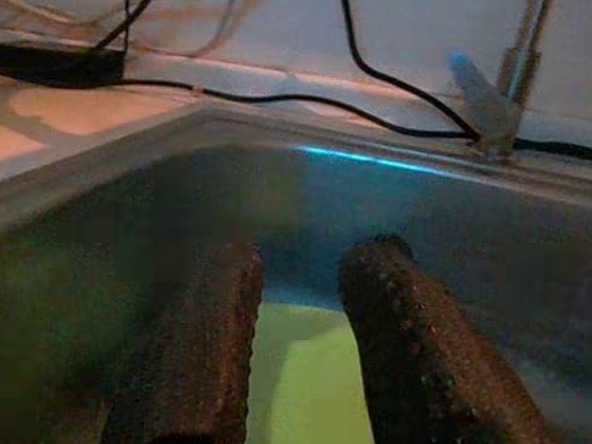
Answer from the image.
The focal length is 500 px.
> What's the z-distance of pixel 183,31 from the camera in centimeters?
50.5 cm
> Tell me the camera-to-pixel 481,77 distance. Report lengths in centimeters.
36.4 cm
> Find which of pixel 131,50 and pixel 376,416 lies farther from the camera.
Pixel 131,50
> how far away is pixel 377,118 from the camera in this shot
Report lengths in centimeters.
46.1 cm
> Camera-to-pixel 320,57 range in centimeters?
47.4 cm
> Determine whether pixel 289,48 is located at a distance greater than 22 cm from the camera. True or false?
True
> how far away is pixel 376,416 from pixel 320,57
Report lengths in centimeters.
44.2 cm
